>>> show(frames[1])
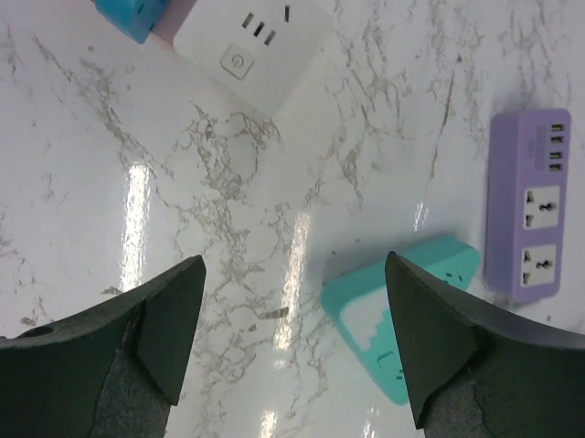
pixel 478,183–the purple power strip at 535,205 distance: 1.8in
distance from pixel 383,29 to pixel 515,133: 5.1in
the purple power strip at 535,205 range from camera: 11.3in
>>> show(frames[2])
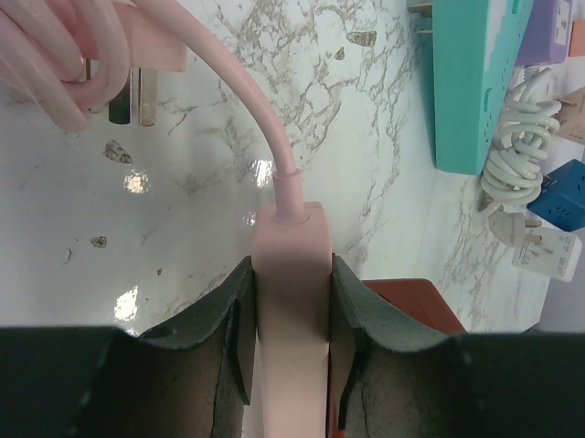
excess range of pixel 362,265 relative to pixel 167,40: 6.1in
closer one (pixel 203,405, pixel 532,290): pixel 203,405
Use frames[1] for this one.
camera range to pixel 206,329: 11.4in
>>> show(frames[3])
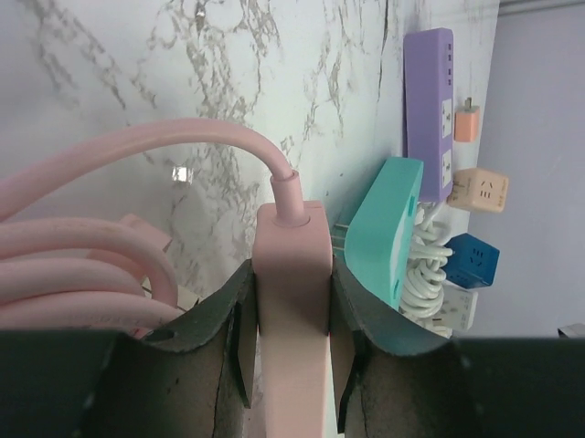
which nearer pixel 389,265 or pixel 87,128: pixel 87,128
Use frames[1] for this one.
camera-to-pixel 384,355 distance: 11.1in
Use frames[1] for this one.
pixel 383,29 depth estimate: 10.4in
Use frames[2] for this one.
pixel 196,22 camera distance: 3.6in
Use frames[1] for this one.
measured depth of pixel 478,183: 12.2in
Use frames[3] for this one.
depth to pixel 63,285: 3.1in
